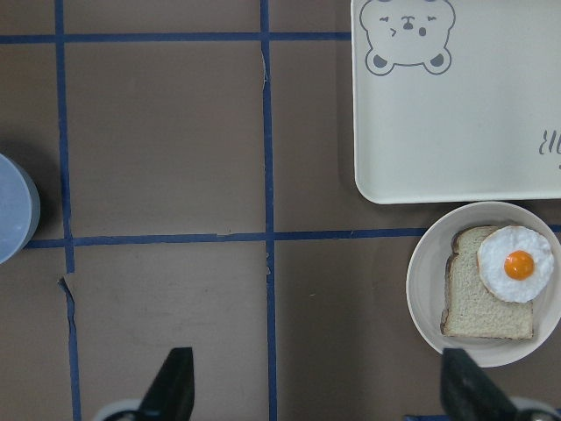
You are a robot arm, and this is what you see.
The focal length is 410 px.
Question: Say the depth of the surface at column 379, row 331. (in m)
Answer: 0.505 m

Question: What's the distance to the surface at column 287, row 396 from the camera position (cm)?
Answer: 50.4 cm

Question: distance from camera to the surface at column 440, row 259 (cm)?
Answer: 50.0 cm

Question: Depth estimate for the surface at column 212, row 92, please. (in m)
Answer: 0.485 m

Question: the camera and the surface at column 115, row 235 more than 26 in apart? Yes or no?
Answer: no

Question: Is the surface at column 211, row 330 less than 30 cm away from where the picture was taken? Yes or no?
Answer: no

